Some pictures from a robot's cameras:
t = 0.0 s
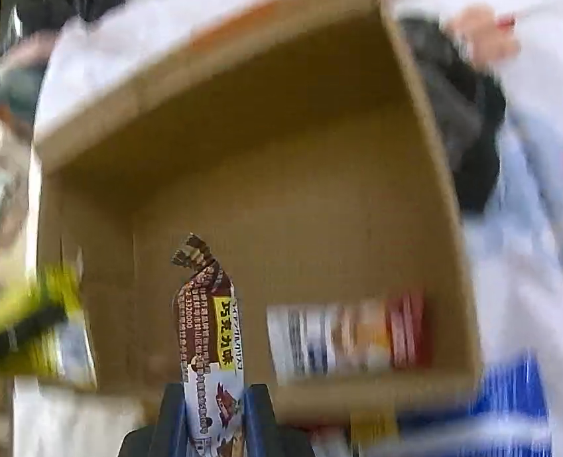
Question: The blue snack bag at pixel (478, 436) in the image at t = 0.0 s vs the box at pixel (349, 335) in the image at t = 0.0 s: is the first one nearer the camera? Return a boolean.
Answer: True

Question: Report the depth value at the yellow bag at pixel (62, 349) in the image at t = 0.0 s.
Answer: About 192 millimeters.

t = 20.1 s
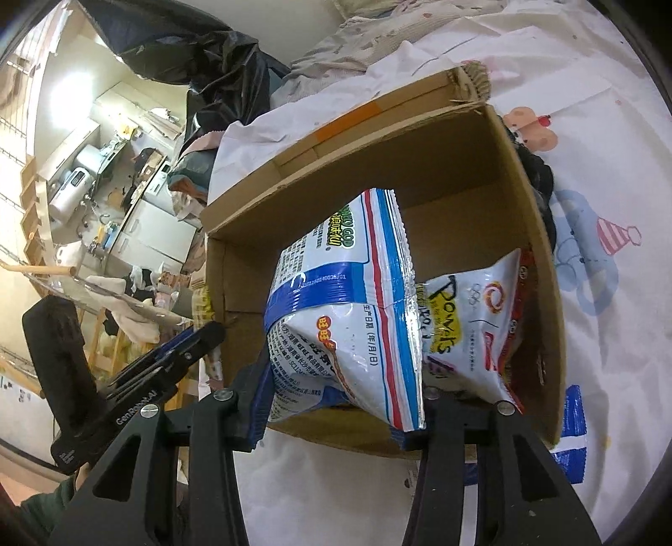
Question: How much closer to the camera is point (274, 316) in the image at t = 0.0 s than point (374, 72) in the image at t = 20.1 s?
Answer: 253 millimeters.

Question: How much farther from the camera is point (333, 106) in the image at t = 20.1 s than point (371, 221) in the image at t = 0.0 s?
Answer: 286 millimeters.

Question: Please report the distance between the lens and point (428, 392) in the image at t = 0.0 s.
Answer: About 141 millimeters.

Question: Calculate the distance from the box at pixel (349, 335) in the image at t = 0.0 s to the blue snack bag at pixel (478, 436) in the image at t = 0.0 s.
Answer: About 102 millimeters.

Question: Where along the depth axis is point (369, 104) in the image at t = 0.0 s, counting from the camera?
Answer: About 267 millimeters.

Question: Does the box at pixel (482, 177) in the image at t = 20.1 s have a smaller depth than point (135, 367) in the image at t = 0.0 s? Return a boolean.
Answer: True

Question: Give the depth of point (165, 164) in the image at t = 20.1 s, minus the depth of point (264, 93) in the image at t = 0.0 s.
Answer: 2083 millimeters.

